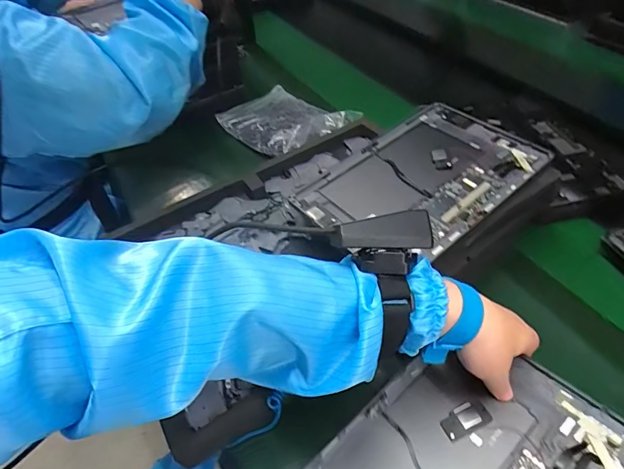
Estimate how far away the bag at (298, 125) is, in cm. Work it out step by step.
Edge pixels: (215, 117), (362, 114)
Actual size ≈ 24.9 cm
Apparent size = sqrt((362 - 215)^2 + (117 - 114)^2) = 147 px
Focal length ≈ 400 px
Depth = focal length * actual size / apparent size = 400 * 24.9 / 147 = 67.8 cm
